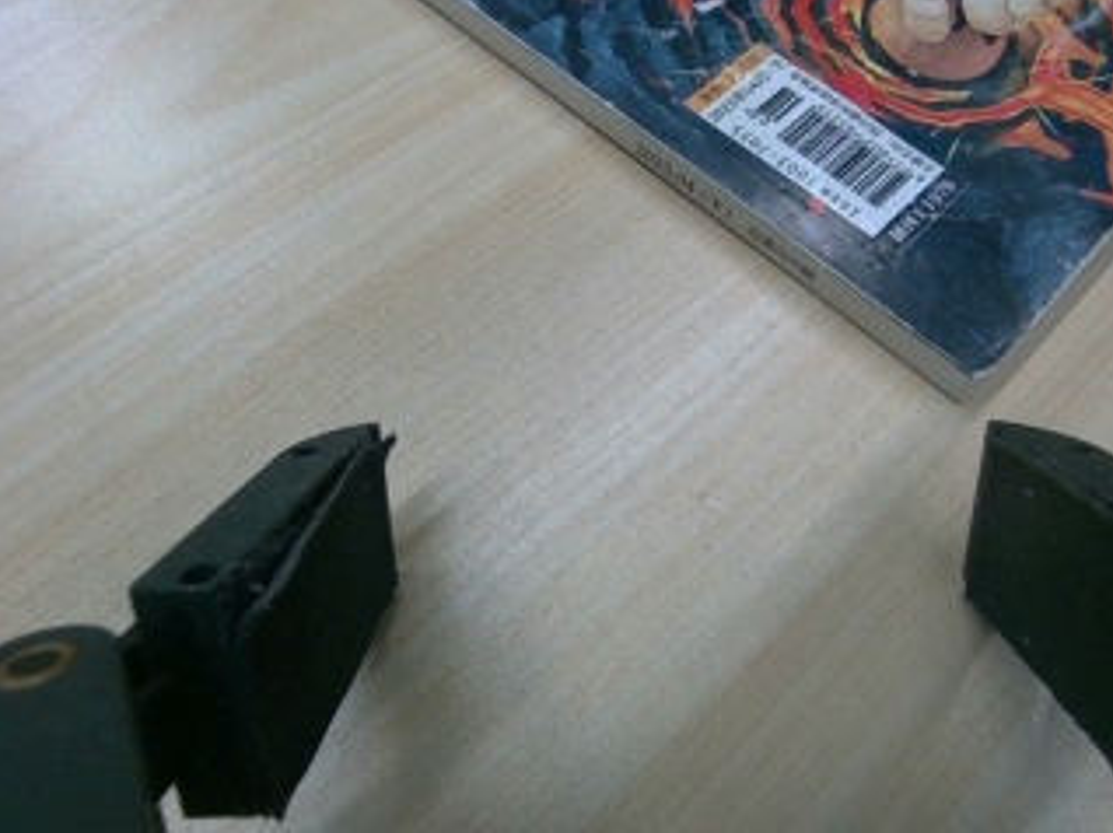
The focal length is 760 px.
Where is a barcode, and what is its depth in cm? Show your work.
Pixel: (852, 159)
Edge pixels: (797, 120), (897, 191)
Span in pixels = √((897 − 797)² + (191 − 120)²) = 123 px
Real span ≈ 2.0 cm
Depth = focal length × real span ÷ span in pixels = 760 × 2.0 ÷ 123 = 12.4 cm
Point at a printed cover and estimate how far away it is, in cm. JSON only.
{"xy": [950, 183], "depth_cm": 12.1}
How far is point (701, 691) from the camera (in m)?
0.096
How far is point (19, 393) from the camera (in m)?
0.113
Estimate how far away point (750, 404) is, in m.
0.113
